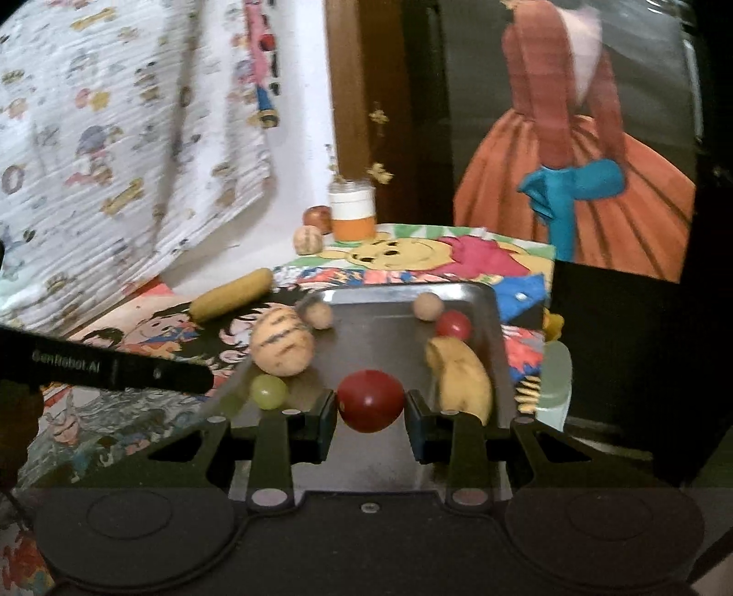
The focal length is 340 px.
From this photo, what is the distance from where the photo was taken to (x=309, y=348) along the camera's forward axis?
254 mm

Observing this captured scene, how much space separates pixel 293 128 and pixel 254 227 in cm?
23.4

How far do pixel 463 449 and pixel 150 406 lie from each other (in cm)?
26.1

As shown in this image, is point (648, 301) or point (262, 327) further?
point (648, 301)

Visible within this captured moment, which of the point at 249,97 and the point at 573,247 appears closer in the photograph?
the point at 249,97

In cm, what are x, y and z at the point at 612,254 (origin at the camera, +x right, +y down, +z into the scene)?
(56.7, -14.5, 64.5)

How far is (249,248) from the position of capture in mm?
602

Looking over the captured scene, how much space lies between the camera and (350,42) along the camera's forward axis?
0.521 m

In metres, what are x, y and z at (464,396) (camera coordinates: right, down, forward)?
(0.051, 0.044, 0.178)

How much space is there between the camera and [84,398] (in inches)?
9.06

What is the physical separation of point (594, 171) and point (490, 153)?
0.250 meters

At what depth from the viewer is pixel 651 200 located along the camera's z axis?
0.535 metres

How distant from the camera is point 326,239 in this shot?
0.654m

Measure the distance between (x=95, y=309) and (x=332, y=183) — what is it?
45.5cm

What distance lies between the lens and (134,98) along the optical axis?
1.008 feet

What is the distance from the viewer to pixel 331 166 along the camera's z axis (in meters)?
0.674

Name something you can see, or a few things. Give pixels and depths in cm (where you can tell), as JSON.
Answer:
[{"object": "large striped tan melon", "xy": [281, 342], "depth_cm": 24.0}, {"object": "reddish apple", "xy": [318, 217]}, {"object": "banana", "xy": [460, 378], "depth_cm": 18.9}, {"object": "metal tray", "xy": [366, 330], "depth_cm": 31.6}, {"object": "red tomato", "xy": [370, 400], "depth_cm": 13.2}, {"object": "patterned white cloth", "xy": [114, 137], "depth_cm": 30.7}]

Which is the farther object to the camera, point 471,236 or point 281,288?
point 471,236
